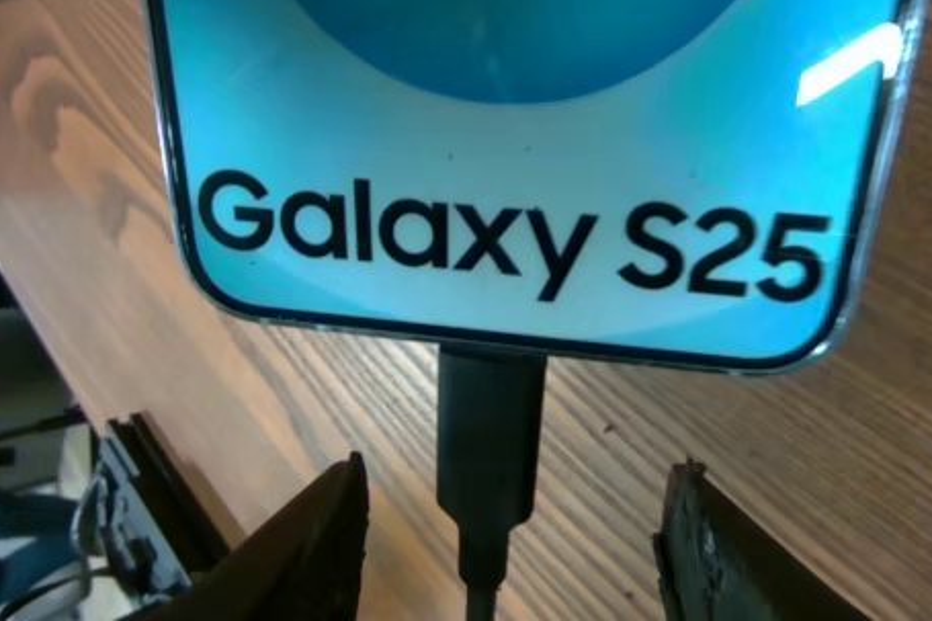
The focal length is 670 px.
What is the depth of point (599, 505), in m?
0.21
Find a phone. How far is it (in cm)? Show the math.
Position in the image: (529, 99)
Endpoints: (160, 128), (896, 128)
Size in the image = 896 - 160 = 736 px
Real size ≈ 7.0 cm
Depth = focal length × real size / size in the image = 670 × 7.0 / 736 = 6.4 cm
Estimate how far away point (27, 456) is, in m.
1.99
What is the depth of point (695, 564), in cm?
7.8
